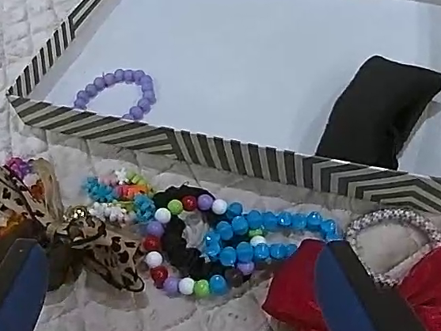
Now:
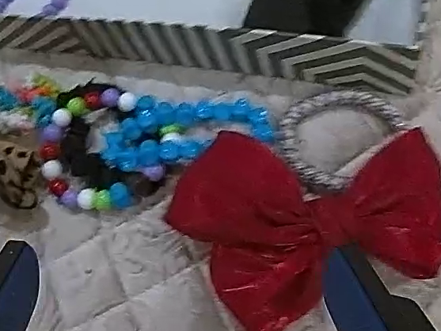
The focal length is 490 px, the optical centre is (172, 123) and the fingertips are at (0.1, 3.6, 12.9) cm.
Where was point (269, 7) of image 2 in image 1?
[339, 139]
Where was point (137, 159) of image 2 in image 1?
[235, 257]
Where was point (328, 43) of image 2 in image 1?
[389, 174]
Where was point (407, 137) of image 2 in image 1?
out of view
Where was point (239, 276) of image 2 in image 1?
out of view
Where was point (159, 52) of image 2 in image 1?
[245, 167]
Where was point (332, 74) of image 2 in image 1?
[387, 196]
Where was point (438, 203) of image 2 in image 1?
out of view
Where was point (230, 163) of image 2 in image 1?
[316, 265]
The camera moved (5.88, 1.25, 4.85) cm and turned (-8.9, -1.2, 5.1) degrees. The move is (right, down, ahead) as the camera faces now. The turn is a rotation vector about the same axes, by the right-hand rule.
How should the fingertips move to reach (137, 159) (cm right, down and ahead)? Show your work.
Match in image 1: (235, 257)
Lens distortion: small
With the camera's turn undone = (235, 257) rotated by (8.9, 1.2, -5.1) degrees = (252, 172)
Shift in x = 252 - 137 = 115 px
Pixels from centre = 252 - 172 = 80 px
Depth = (focal length * move right - pixels from centre * move ahead) / shift = (490 * 5.88 - 80 * 4.85) / 115 = (2881.2 - 388) / 115 = 2493.2 / 115 = 21.7 cm
Right of the camera = (x - centre x) * depth / focal length = (137 - 172) * 21.7 / 490 = -1.6 cm
Down from the camera = (y - centre y) * depth / focal length = (159 - 123) * 21.7 / 490 = 1.6 cm
From the fingertips = (right, down, depth) - fingertips = (-1.6, 1.6, 21.7) - (0.1, 3.6, 12.9) = (-1.7, -2.0, 8.8) cm
Between the fingers? no
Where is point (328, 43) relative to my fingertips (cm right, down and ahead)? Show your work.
Match in image 1: (389, 174)
Lens distortion: too large to triangulate
Estimated depth ~ 20.0 cm
Right of the camera ~ 6.7 cm
Down from the camera ~ -3.5 cm
From the fingertips = (right, down, depth) - fingertips = (6.7, -3.5, 20.0) - (0.1, 3.6, 12.9) = (6.6, -7.1, 7.1) cm
Between the fingers? no
